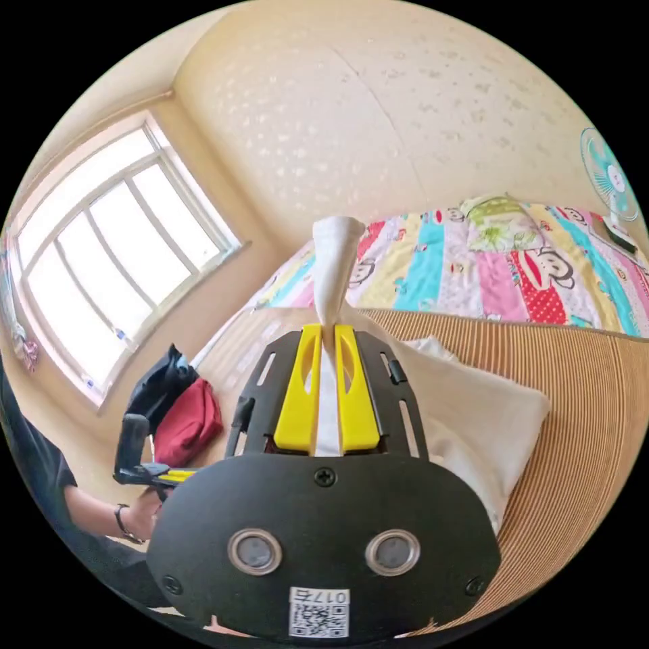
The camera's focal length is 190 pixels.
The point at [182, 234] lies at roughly 166.5 centimetres from the camera.
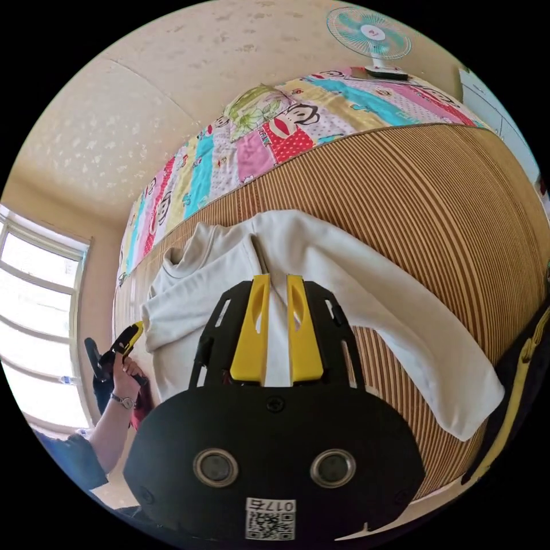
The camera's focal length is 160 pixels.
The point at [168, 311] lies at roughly 43.4 centimetres from the camera.
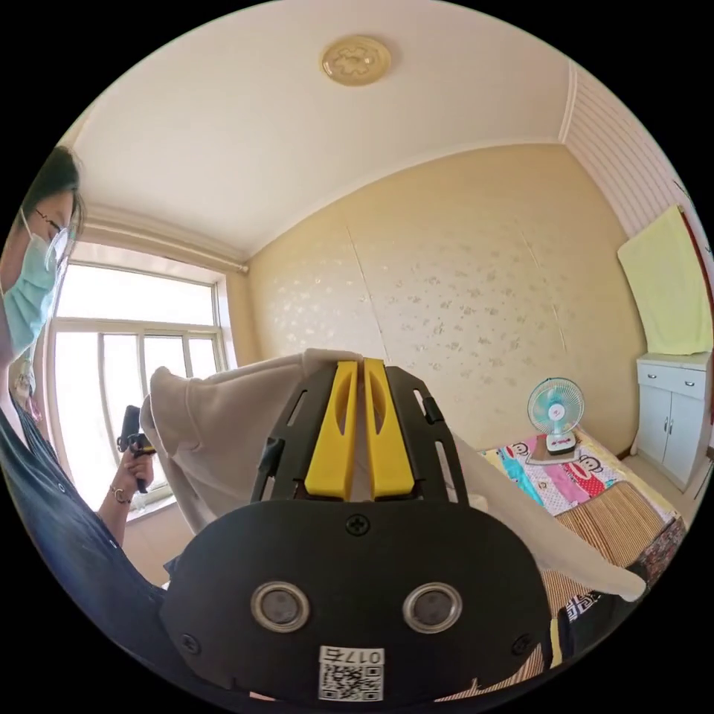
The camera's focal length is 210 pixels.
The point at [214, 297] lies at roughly 253.3 centimetres from the camera.
